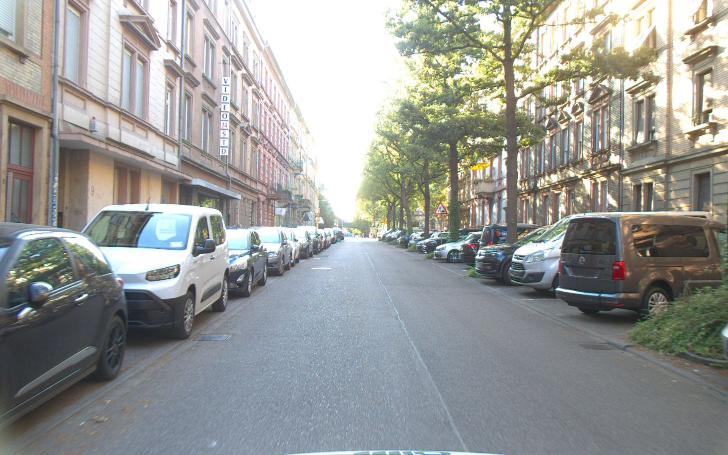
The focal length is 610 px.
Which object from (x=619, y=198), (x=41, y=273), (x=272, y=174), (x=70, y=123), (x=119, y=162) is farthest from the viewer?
(x=272, y=174)

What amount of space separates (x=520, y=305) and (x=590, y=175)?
20.3m

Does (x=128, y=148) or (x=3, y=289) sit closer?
(x=3, y=289)

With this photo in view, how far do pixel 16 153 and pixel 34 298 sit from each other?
11.5m

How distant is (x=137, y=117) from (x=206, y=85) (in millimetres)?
10691

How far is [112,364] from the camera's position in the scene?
19.7ft

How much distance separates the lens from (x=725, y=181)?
2035cm

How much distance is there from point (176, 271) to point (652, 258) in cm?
774

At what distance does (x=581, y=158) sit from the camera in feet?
108

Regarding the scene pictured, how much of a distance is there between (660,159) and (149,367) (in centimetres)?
2281

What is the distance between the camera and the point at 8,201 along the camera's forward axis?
45.0 ft

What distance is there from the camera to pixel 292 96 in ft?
215

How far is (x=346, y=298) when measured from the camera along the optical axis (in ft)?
43.1

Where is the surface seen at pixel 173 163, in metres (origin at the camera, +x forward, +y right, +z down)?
(25.25, -8.12, -2.37)

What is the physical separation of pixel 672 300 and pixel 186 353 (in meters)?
6.88

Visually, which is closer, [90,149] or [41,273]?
[41,273]

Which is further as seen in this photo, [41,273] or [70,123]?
[70,123]

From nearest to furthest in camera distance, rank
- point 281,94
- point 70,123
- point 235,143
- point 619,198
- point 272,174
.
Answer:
point 70,123 → point 619,198 → point 235,143 → point 272,174 → point 281,94

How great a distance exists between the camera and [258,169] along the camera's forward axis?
47.4 meters

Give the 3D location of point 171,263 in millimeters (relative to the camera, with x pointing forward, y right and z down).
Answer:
(7963, -2582, 493)

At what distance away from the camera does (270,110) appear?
53.6 m

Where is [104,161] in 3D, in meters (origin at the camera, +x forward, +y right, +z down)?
(18.76, -8.14, -1.82)

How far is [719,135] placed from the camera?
20715 millimetres
